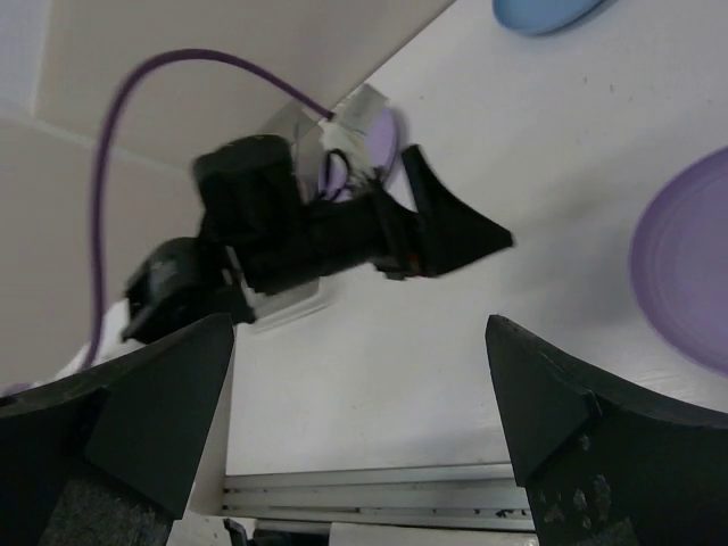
Which way is the lilac round plastic plate at 678,256 from the fingertips, left or right, and how far? Measure in cm. Digits only. Count left as positive.
=> -27.3
How far forward is the lilac round plastic plate at 678,256, measured from the fingertips along where the gripper points? Measure in cm. Digits only.
=> 18.1
